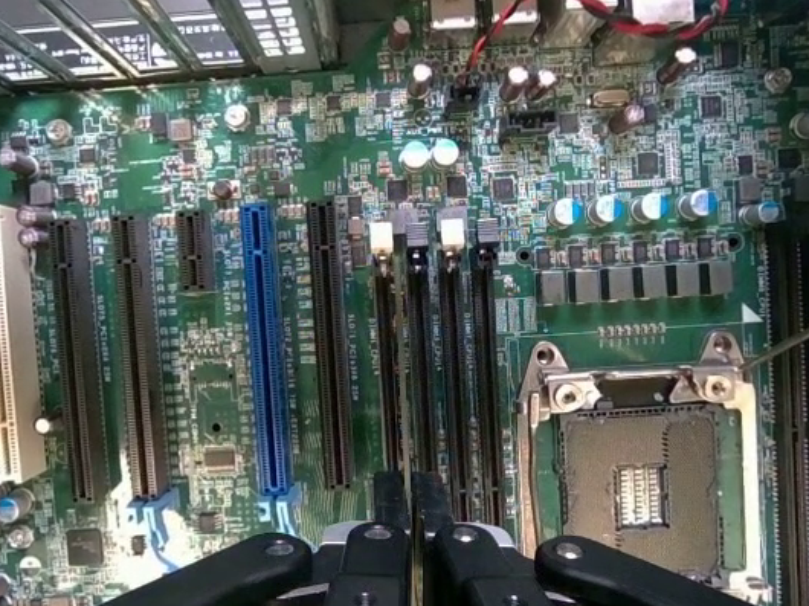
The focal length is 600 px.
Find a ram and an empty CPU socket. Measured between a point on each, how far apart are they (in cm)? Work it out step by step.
Ram: at (388, 361), depth ≈ 19.4 cm
Empty CPU socket: at (637, 483), depth ≈ 19.3 cm
Gap in the image plane ≈ 9.0 cm
Depth gap = 19.4 − 19.3 = 0.1 cm
Total distance = √(gap in the image plane² + depth gap²) = √(9.0² + 0.1²) = 9.0 cm
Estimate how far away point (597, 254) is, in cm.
19.2
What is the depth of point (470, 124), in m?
0.192
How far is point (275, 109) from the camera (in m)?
0.194
